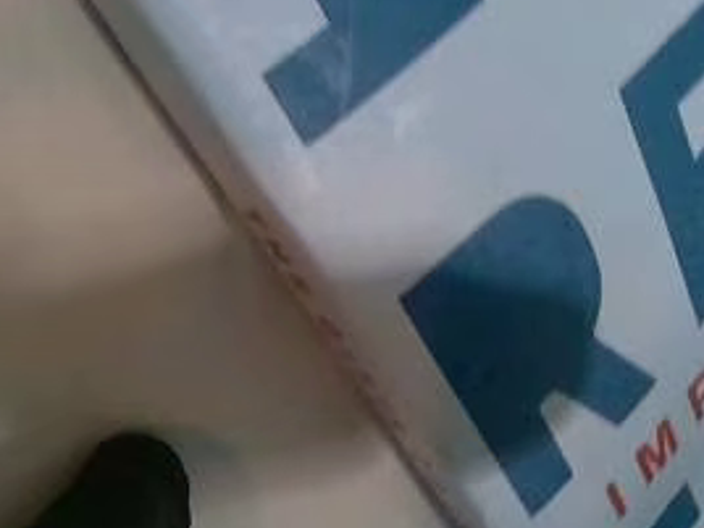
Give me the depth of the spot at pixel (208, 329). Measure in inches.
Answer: 4.0 inches
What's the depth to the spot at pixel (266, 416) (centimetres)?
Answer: 10.8 centimetres
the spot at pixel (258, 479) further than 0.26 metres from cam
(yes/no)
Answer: no
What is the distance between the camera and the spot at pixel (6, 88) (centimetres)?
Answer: 8.9 centimetres
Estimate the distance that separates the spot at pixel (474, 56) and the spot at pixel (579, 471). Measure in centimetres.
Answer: 5.1 centimetres
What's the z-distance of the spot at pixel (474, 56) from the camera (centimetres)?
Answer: 9.8 centimetres
